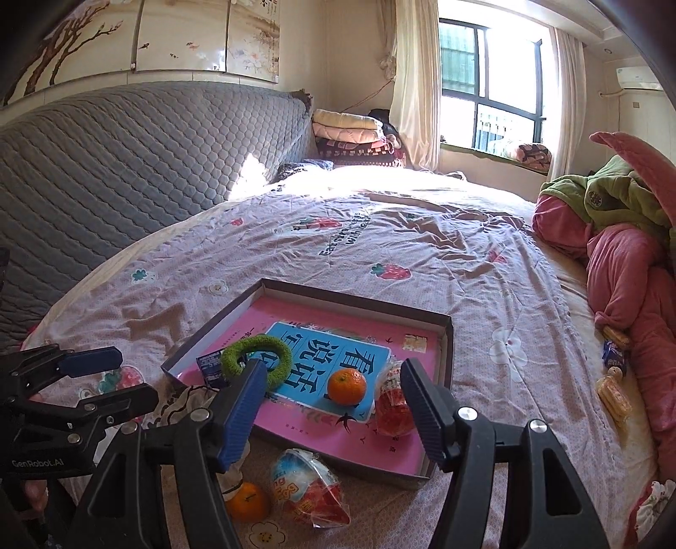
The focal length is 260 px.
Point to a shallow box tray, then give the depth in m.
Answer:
[447, 338], 0.312 m

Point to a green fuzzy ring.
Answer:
(258, 359)

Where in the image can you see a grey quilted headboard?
(127, 169)

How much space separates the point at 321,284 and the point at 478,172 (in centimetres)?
262.7

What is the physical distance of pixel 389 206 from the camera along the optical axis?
0.771 m

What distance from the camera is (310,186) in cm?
97.6

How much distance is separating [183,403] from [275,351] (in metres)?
0.124

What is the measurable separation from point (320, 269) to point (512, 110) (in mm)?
3570

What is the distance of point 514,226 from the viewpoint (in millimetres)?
680

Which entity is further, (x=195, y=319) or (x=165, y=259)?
(x=165, y=259)

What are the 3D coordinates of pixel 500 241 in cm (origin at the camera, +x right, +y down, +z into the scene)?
(43.5, -14.3, 57.8)

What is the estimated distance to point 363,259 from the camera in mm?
515

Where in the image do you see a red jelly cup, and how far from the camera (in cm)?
(393, 408), 20.1 cm

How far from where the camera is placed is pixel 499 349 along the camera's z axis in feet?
1.000

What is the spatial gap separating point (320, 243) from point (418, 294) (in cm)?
25.4

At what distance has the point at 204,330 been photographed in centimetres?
31.4

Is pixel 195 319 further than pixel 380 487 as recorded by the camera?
Yes

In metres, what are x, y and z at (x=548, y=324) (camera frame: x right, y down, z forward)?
(0.360, 0.048, 0.329)

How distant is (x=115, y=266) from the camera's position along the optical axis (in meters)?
0.491

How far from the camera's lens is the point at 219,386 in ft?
0.799

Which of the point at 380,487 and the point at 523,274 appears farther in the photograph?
the point at 523,274
